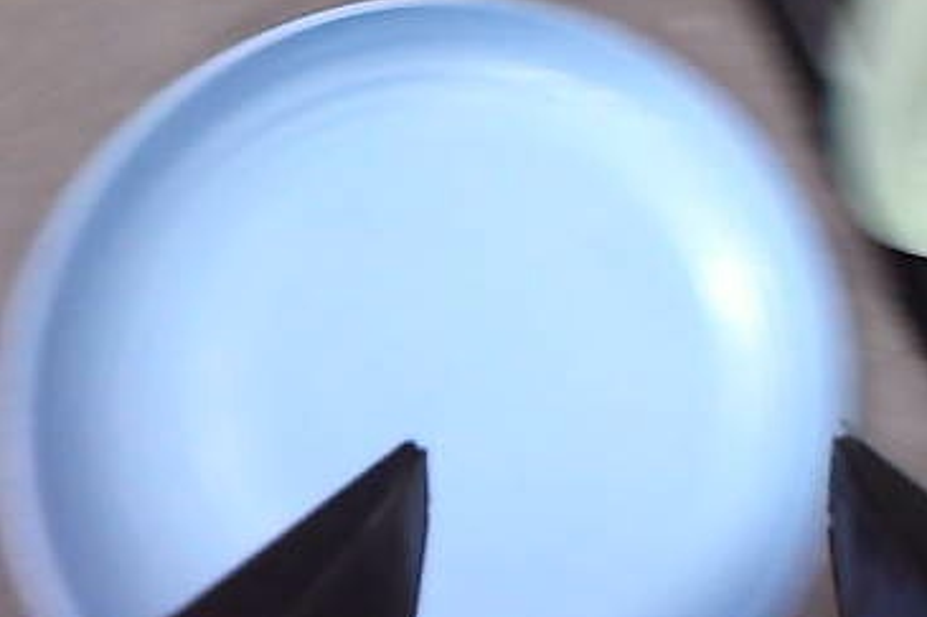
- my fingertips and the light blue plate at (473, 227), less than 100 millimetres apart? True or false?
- false
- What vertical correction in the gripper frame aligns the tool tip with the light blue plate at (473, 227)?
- down by 45 millimetres
